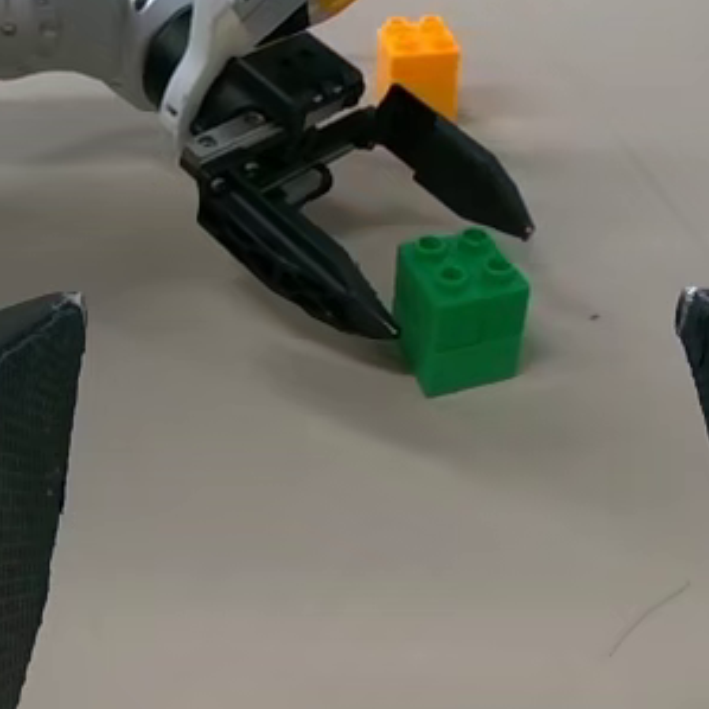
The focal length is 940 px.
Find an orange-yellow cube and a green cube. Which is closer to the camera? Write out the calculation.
Orange-yellow cube: at (418, 60), depth ≈ 39.7 cm
Green cube: at (461, 311), depth ≈ 27.1 cm
Depths: 27.1 < 39.7
Answer: green cube
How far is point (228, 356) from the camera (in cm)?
30.2
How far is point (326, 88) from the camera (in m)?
0.317
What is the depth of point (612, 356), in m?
0.301
